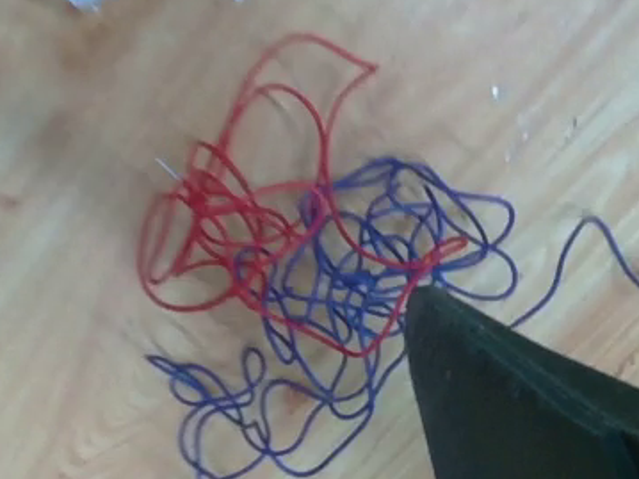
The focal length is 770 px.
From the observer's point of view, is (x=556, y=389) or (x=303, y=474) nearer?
(x=556, y=389)

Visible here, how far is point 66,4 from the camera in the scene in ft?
0.86

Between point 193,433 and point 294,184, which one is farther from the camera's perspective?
point 193,433

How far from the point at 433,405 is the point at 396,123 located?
17.8cm

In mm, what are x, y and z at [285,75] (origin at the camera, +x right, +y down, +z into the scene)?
(-13, -61, 285)

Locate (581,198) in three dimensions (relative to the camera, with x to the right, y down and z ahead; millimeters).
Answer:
(99, -16, 319)

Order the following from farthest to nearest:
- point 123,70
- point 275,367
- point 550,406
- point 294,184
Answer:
point 275,367, point 294,184, point 123,70, point 550,406

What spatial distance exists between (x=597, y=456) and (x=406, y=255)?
0.23 m

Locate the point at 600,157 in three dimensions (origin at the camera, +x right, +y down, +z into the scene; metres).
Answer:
(0.106, -0.032, 0.314)

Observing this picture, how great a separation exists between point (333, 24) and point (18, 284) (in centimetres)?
15.8

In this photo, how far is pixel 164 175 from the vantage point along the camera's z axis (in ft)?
0.95

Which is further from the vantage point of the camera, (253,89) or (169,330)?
(169,330)

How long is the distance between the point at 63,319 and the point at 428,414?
0.20 metres

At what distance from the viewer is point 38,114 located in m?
0.27

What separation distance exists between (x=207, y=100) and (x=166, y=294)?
0.260 feet

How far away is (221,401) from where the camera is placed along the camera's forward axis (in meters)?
0.32

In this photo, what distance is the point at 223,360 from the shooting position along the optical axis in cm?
31.7

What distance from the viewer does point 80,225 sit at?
29.0 cm

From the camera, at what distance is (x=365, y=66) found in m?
0.29

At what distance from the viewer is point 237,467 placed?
1.095 feet

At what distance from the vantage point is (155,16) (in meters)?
0.27

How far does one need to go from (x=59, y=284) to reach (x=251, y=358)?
0.276 ft

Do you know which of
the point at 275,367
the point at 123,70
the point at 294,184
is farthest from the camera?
the point at 275,367
